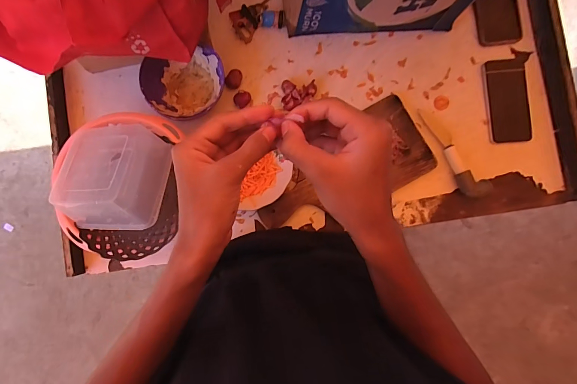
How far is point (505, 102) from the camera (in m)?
0.64
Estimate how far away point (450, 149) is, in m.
0.63
